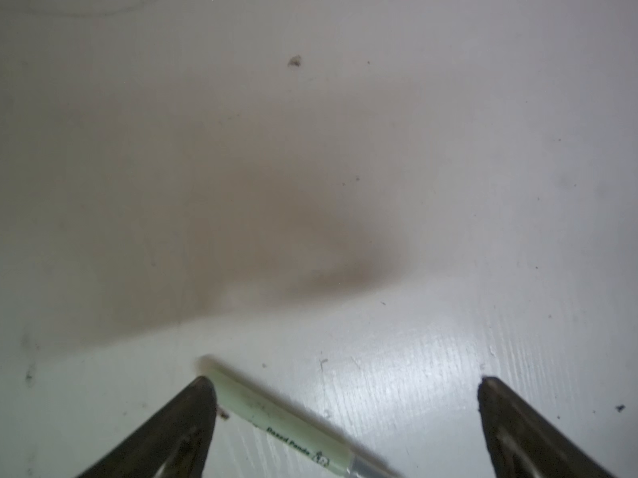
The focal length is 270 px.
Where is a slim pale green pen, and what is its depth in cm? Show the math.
Location: (326, 449)
Edge pixels: (282, 442), (298, 416)
Apparent size = sqrt((298 - 282)**2 + (442 - 416)**2) = 31 px
True size ~ 1.5 cm
Distance from the camera = focal length * true size / apparent size = 270 * 1.5 / 31 = 13.1 cm
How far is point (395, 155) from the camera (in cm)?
13.0
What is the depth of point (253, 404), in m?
0.131
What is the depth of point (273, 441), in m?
0.134
